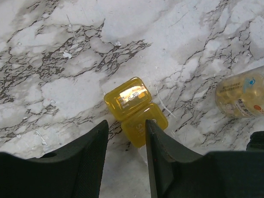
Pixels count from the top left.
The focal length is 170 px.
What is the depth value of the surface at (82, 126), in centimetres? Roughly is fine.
~17 cm
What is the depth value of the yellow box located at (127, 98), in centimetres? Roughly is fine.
~15 cm
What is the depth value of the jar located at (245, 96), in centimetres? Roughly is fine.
~16 cm
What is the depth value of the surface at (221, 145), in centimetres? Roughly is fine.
~19 cm
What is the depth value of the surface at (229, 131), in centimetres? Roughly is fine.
~20 cm
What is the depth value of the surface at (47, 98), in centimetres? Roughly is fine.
~17 cm
